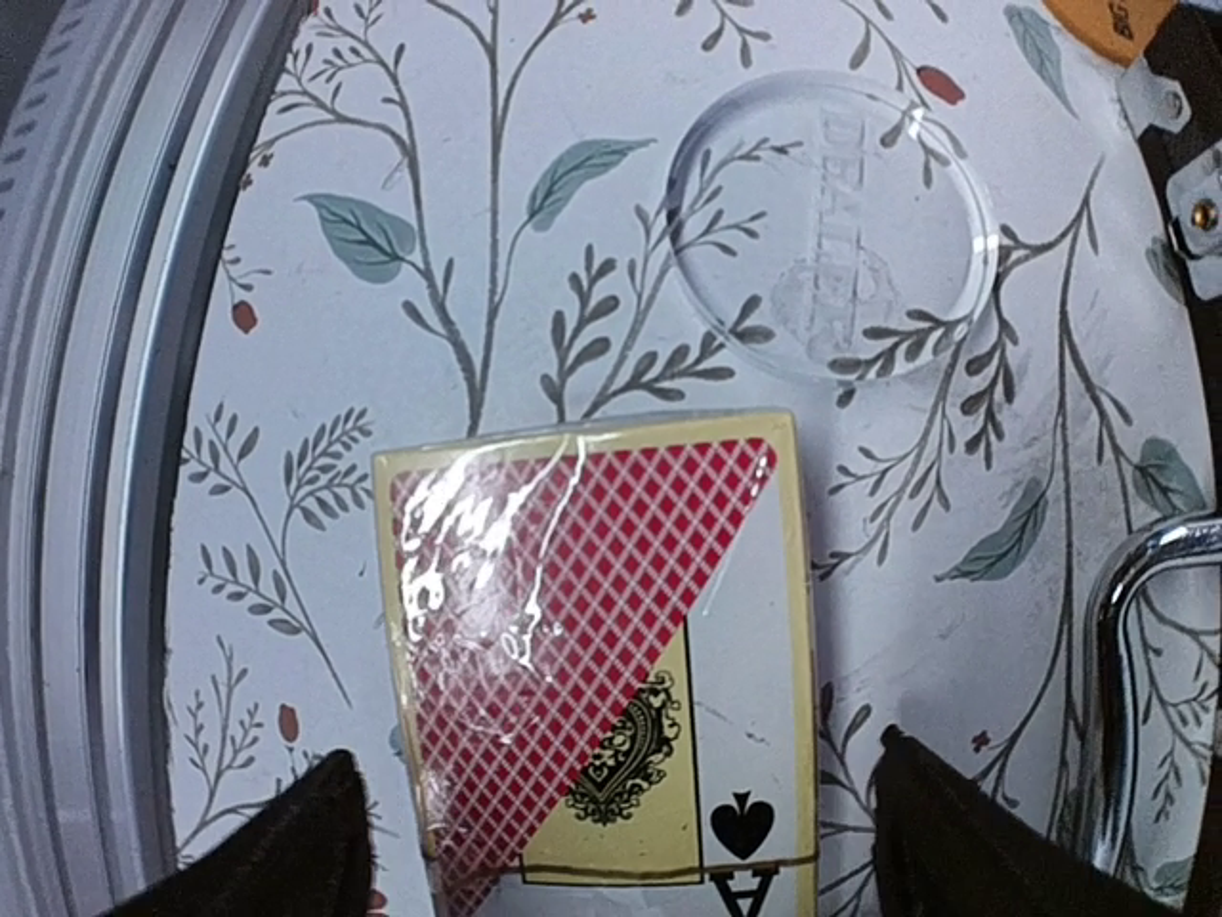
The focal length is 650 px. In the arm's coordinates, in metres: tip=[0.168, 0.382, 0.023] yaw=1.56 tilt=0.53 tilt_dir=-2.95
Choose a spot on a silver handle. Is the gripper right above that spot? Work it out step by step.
Silver handle: at (1165, 553)
Where the gripper would land: (622, 787)
Gap right in the picture ≈ 0.096 m
Gap up in the picture ≈ 0.033 m
Picture right, in the arm's axes = (cos(yaw), sin(yaw)) = (cos(1.56), sin(1.56)) = (0.011, 1.000)
Picture up, in the arm's axes = (-sin(yaw), cos(yaw)) = (-1.000, 0.011)
Move = gap right × picture right + gap up × picture up = 0.096 × (0.011, 1.000) + 0.033 × (-1.000, 0.011) = (-0.032, 0.096) m
New position = tip + move = (0.168, 0.382) + (-0.032, 0.096) = (0.136, 0.478) m
Length of the move = √((-0.032)² + 0.096²) = 0.101 m
Lined up (within 0.02 m)? 0.101 ≥ 0.02, so no
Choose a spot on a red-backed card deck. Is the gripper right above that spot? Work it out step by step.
Red-backed card deck: at (600, 625)
Where the gripper would land: (622, 787)
Gap right in the picture ≈ -0.002 m
Gap up in the picture ≈ 0.028 m
Picture right, in the arm's axes = (cos(yaw), sin(yaw)) = (cos(1.56), sin(1.56)) = (0.011, 1.000)
Picture up, in the arm's axes = (-sin(yaw), cos(yaw)) = (-1.000, 0.011)
Move = gap right × picture right + gap up × picture up = -0.002 × (0.011, 1.000) + 0.028 × (-1.000, 0.011) = (-0.028, -0.002) m
New position = tip + move = (0.168, 0.382) + (-0.028, -0.002) = (0.140, 0.380) m
Length of the move = √((-0.028)² + (-0.002)²) = 0.028 m
Lined up (within 0.02 m)? 0.028 ≥ 0.02, so no
